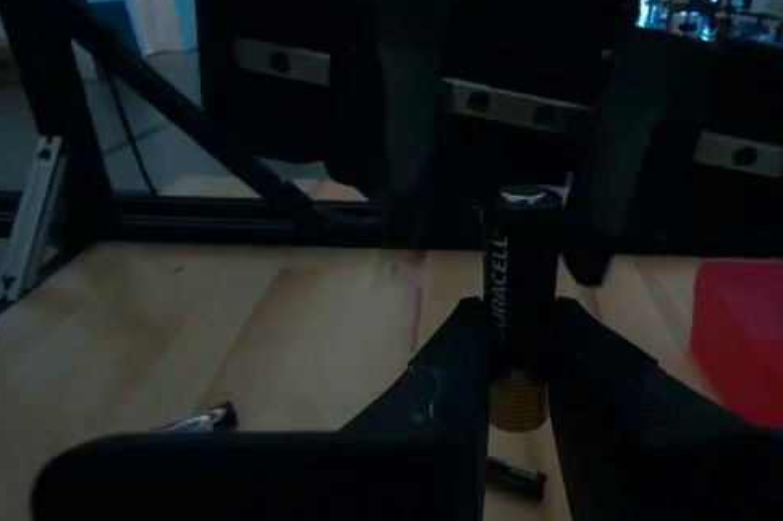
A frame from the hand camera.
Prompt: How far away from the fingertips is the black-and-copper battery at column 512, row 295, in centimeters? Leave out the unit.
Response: 1.5

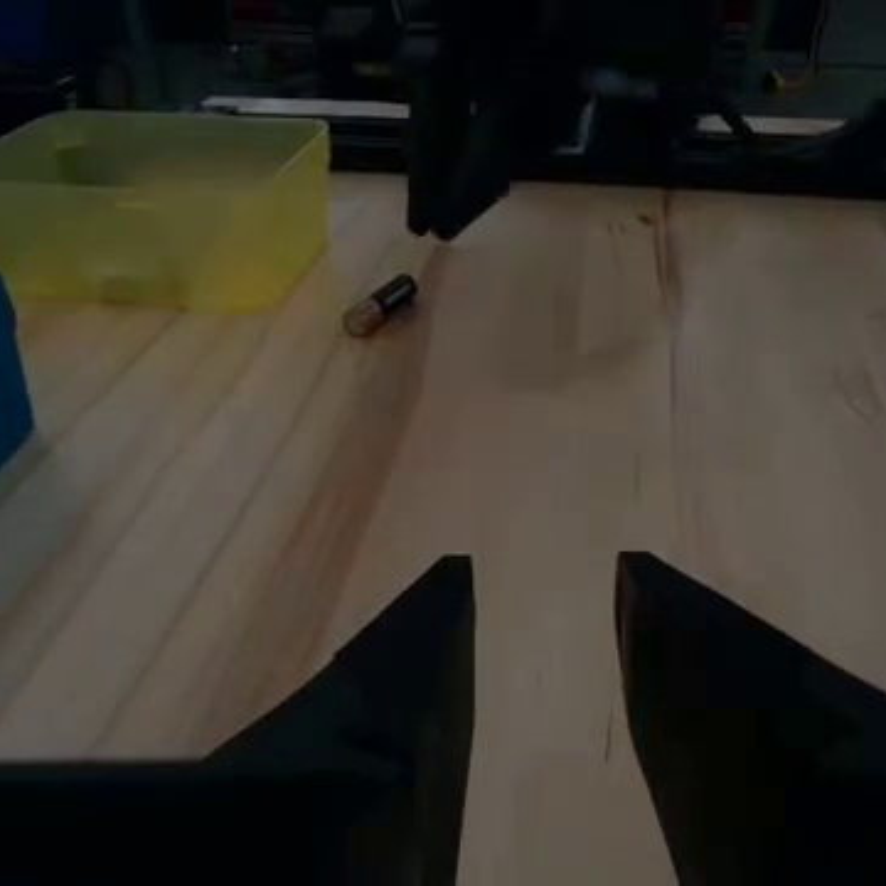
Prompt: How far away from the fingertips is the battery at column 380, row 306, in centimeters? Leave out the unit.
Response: 32.1

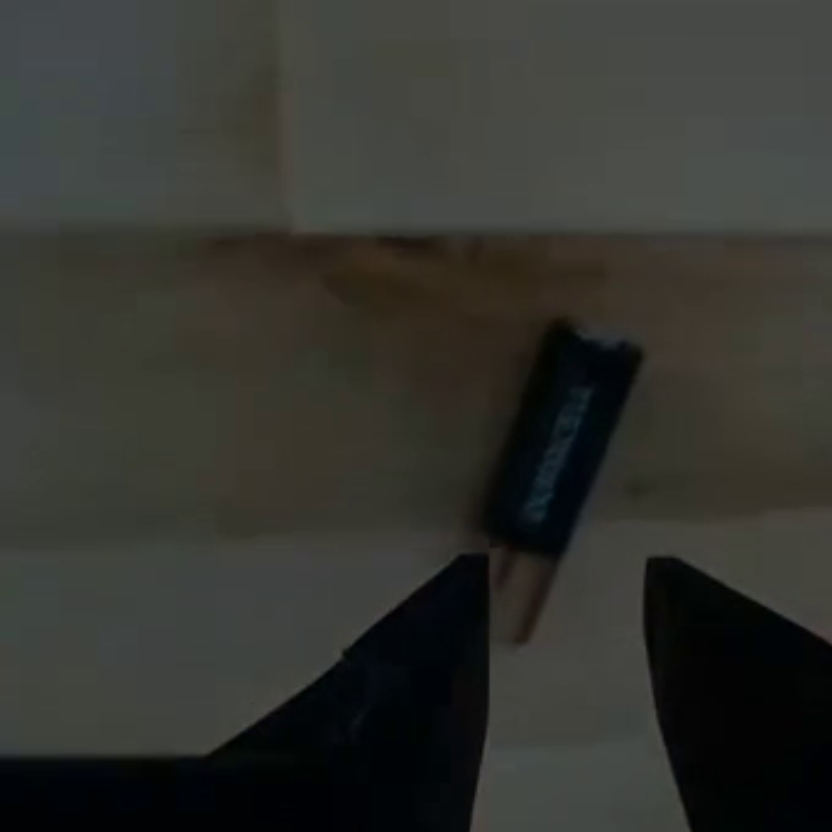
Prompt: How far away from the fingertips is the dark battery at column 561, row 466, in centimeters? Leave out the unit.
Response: 1.7

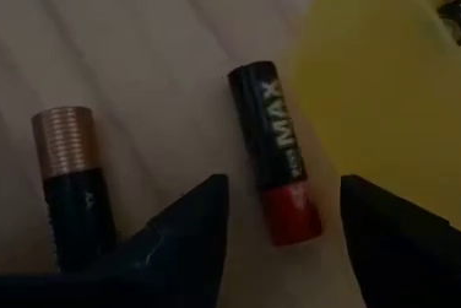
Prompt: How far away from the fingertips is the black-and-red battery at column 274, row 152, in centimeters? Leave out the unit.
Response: 1.3

